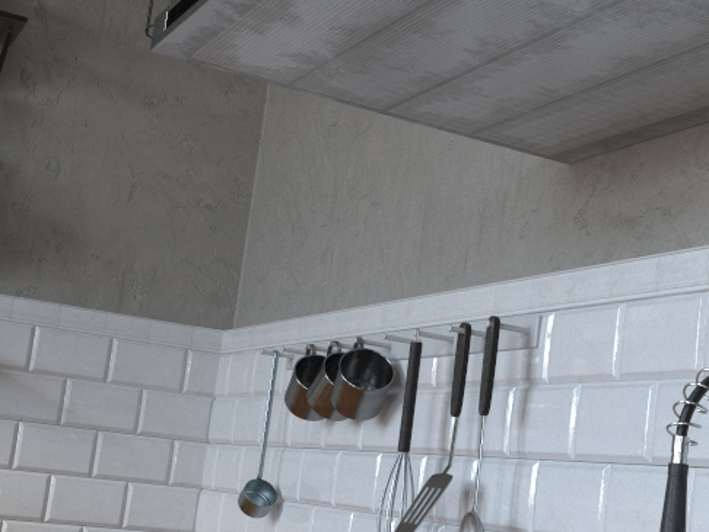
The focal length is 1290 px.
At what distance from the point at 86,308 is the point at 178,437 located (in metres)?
0.41

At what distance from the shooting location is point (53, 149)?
11.3 feet

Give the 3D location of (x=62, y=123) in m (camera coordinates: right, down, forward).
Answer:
(-0.74, -0.37, 3.45)

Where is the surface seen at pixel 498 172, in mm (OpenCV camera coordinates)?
(265, -173, 2379)

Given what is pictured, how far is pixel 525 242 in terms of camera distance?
88.3 inches

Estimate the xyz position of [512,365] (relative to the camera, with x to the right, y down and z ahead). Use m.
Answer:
(0.26, 0.16, 2.12)

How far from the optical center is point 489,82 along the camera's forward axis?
70.4 inches

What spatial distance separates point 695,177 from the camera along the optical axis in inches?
72.2

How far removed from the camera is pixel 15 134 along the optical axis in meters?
3.40

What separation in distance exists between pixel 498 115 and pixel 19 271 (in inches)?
70.3

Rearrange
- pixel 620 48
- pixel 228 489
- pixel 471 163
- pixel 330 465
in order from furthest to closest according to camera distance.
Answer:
pixel 228 489, pixel 330 465, pixel 471 163, pixel 620 48

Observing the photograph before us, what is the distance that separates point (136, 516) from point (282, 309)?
2.15ft

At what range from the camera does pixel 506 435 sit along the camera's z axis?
82.8 inches

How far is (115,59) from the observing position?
352 cm

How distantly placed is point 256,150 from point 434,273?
1.24 metres

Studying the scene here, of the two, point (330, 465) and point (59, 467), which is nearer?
point (330, 465)

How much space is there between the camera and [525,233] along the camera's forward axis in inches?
88.5

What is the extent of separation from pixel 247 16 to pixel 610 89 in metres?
0.49

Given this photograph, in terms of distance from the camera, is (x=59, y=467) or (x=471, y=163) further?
(x=59, y=467)

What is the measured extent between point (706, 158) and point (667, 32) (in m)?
0.36

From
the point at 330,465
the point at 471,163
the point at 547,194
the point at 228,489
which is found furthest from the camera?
the point at 228,489

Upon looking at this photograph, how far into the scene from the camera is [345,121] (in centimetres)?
312
